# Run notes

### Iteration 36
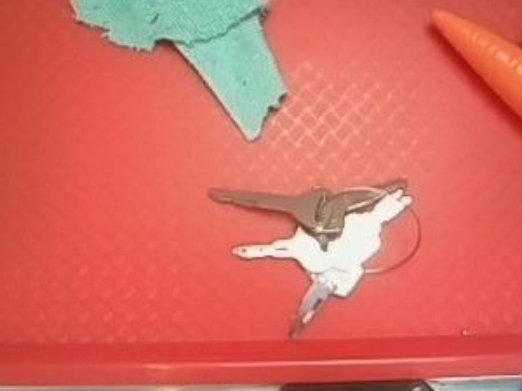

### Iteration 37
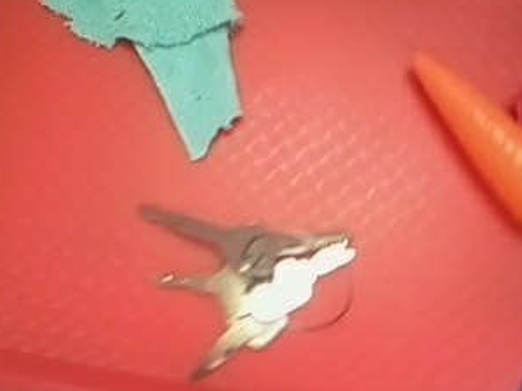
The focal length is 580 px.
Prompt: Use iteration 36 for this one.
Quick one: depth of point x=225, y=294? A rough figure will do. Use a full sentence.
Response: Seen from the camera, point x=225, y=294 lies at a depth of 29 cm.

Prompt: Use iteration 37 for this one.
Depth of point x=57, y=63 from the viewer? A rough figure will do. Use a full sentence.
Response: In camera coordinates, point x=57, y=63 has a depth of 28 cm.

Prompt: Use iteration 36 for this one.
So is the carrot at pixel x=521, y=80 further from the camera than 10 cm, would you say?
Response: yes

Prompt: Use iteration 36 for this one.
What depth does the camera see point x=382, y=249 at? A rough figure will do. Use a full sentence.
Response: Looking through the camera, point x=382, y=249 is about 28 cm away.

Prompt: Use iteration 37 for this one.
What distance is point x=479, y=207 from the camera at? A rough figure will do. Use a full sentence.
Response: Point x=479, y=207 has a depth from the camera of 26 cm.

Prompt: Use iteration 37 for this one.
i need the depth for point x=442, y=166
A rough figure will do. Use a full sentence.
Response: Along the camera's viewing axis, point x=442, y=166 is 26 cm out.

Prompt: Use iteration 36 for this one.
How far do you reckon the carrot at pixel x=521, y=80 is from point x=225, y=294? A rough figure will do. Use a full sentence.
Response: Taking depth into account, the carrot at pixel x=521, y=80 and point x=225, y=294 are 18 cm apart.

